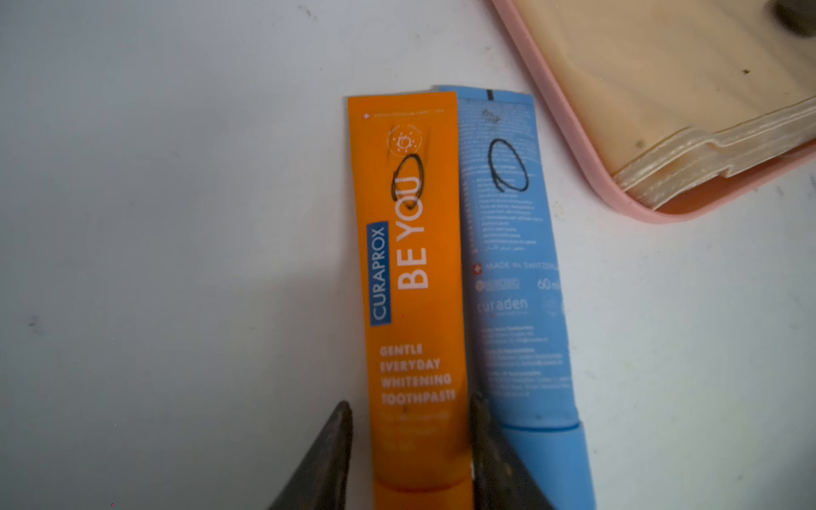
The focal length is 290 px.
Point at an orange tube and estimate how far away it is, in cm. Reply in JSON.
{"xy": [403, 128], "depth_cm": 11.1}
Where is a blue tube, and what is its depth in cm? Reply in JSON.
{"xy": [514, 305], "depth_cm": 9.3}
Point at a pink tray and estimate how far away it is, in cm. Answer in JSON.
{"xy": [721, 190], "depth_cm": 13.0}
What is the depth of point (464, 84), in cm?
13.4
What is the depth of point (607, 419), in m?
0.11
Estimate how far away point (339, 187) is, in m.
0.12
